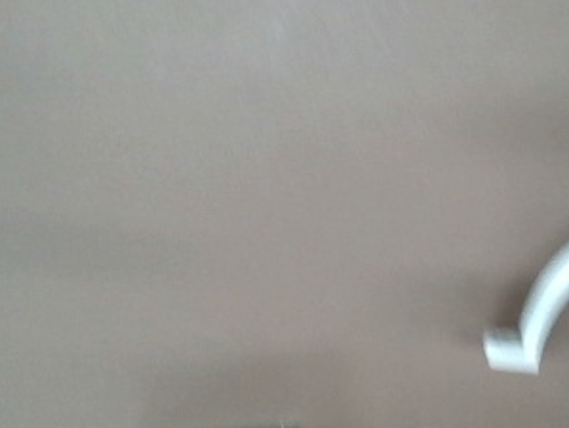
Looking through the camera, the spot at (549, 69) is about 0.357 metres away.
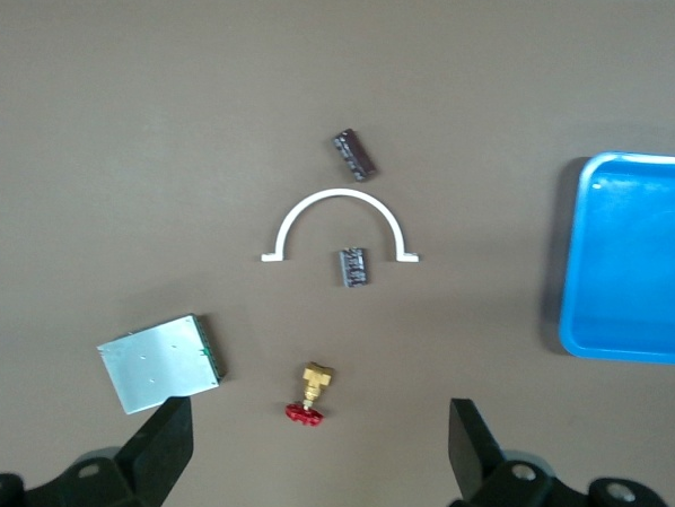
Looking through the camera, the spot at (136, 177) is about 0.575 metres away.
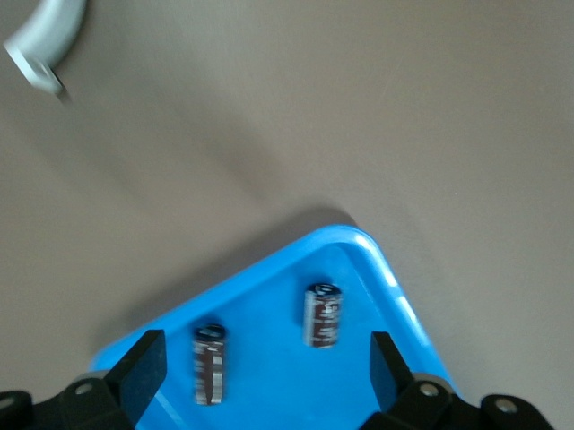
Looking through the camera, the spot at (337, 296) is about 0.279 metres away.
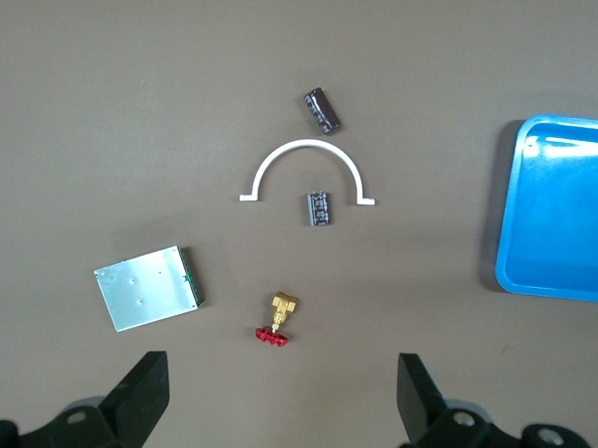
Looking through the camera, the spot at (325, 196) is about 0.571 metres away.
